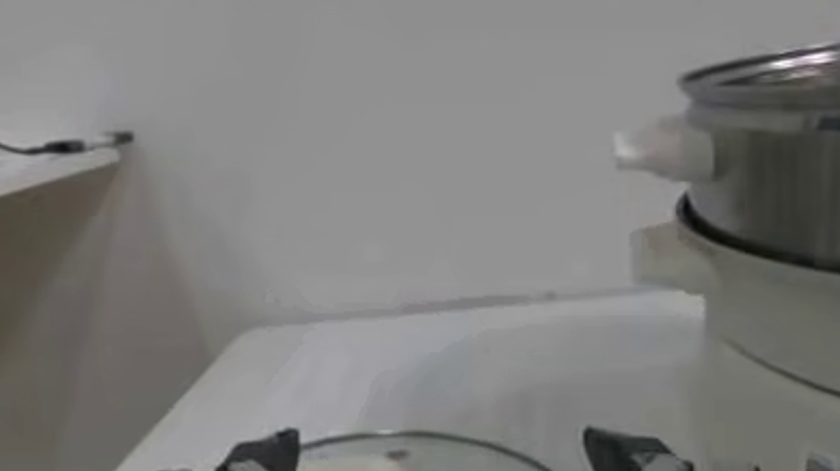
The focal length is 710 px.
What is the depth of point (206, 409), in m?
0.58
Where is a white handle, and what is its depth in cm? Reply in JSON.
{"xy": [670, 150], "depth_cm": 33.8}
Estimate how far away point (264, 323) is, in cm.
75.1
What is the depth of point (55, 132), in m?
0.72
